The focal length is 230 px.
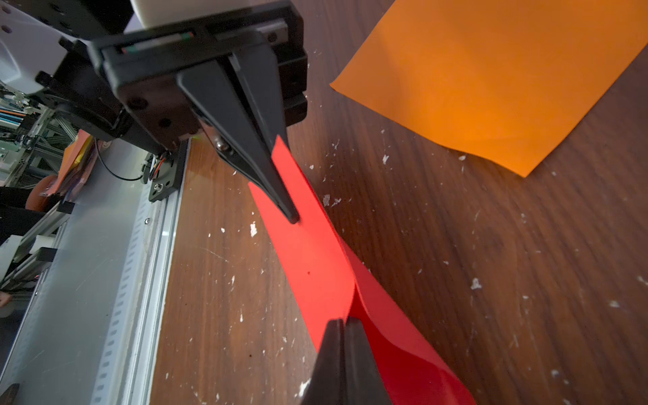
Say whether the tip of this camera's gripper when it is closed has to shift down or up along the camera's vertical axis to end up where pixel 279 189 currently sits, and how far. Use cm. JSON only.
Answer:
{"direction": "up", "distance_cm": 5.7}

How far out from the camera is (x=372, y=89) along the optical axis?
0.21m

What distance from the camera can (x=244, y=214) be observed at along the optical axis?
0.789ft

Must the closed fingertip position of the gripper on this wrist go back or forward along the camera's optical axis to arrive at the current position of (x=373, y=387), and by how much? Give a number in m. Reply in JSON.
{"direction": "back", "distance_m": 0.035}

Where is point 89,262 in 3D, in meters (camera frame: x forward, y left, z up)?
(0.425, 0.459, -0.103)

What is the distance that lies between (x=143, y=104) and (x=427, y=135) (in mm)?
169

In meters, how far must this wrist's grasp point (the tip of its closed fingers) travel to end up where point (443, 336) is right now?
0.07

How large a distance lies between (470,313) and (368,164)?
11.3 centimetres

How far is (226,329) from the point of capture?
0.664 ft

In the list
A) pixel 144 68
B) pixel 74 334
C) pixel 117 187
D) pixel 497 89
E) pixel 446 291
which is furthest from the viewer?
pixel 117 187

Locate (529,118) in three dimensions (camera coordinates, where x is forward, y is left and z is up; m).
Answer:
(0.136, -0.117, 0.047)

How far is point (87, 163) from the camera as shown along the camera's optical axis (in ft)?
2.04

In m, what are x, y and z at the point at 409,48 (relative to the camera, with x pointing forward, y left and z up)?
(0.200, -0.067, 0.128)

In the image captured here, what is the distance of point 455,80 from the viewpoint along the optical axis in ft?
0.55

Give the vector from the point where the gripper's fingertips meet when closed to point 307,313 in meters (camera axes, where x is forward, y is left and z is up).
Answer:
(0.032, 0.015, -0.007)

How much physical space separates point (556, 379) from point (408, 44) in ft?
0.76

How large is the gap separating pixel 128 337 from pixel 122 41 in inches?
12.90

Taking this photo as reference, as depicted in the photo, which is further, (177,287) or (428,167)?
(177,287)

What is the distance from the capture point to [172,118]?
0.13 m

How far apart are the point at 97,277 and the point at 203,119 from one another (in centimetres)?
45.9

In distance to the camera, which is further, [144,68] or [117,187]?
[117,187]

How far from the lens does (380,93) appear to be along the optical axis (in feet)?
0.66

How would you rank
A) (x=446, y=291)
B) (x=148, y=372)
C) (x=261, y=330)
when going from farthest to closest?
(x=148, y=372) > (x=261, y=330) > (x=446, y=291)

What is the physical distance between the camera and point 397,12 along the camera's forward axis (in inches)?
8.74

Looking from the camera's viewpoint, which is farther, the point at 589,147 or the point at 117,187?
the point at 117,187

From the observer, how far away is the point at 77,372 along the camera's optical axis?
31.8cm

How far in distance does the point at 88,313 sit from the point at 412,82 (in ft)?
1.80
